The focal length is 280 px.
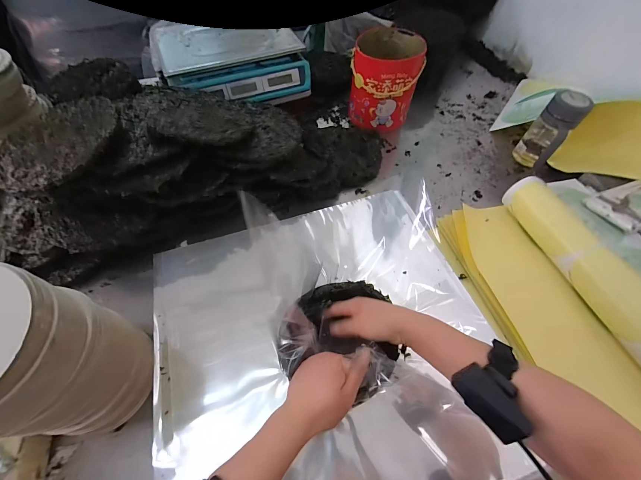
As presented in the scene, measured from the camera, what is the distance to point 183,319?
19.25 inches

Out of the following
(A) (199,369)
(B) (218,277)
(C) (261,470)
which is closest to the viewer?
(C) (261,470)

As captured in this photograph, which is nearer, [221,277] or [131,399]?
[131,399]

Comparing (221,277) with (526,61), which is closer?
(221,277)

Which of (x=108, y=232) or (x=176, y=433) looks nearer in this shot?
(x=176, y=433)

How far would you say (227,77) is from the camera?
2.203ft

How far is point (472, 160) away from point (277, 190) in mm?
519

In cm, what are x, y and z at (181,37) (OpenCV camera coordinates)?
(-34.1, -49.5, 69.3)

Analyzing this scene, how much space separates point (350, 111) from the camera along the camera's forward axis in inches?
31.23

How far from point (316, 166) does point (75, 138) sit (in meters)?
0.41

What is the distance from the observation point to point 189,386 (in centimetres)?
43.2

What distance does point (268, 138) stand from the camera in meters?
0.56

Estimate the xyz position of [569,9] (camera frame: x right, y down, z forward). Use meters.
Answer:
(0.725, -0.674, 0.829)

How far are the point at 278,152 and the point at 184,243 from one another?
273mm

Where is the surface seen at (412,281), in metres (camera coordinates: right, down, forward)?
(0.148, 0.066, 0.457)

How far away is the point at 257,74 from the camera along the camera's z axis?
0.69 metres

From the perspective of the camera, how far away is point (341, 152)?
69.7cm

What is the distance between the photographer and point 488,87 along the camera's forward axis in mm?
937

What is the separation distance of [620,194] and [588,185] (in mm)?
72

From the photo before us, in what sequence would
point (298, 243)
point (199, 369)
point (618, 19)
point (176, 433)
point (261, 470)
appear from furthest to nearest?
point (618, 19) > point (298, 243) > point (199, 369) > point (176, 433) > point (261, 470)

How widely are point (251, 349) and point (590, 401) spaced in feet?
1.41

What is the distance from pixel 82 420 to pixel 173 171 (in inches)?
14.08

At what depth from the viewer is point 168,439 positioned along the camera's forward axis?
0.39m
